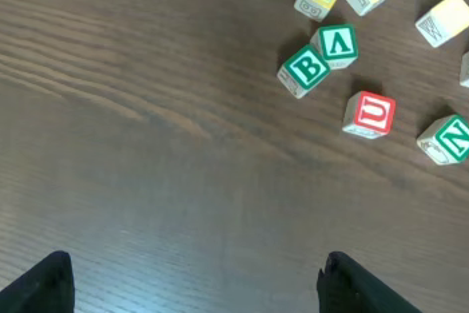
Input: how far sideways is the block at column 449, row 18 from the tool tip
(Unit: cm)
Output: 22.1 cm to the right.
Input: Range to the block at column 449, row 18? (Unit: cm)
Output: About 37.1 cm.
